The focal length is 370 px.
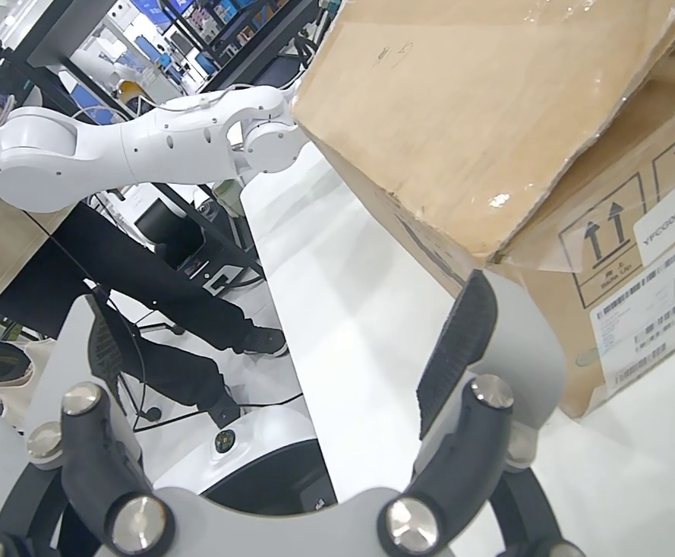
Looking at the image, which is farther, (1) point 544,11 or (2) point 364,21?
(2) point 364,21

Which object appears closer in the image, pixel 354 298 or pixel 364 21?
pixel 364 21

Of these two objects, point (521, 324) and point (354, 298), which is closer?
point (521, 324)

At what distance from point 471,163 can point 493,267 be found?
0.04 meters

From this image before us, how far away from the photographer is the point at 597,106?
0.12 meters

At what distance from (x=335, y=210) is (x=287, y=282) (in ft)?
0.40

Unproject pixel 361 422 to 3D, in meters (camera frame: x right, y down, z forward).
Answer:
(0.018, 0.123, 0.316)

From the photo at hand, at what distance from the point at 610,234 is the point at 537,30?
83 mm

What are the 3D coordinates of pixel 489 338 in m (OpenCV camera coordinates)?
(0.033, 0.014, 0.086)

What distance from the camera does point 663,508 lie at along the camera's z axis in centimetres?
19.2

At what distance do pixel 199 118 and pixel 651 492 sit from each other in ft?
1.71

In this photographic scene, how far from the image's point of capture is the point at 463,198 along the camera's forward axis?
0.14 meters

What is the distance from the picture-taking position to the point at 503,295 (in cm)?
9.3

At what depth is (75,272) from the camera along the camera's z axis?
2.651ft

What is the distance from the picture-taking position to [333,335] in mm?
382

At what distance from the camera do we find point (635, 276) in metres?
0.17

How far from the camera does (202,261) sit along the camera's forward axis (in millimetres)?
1472
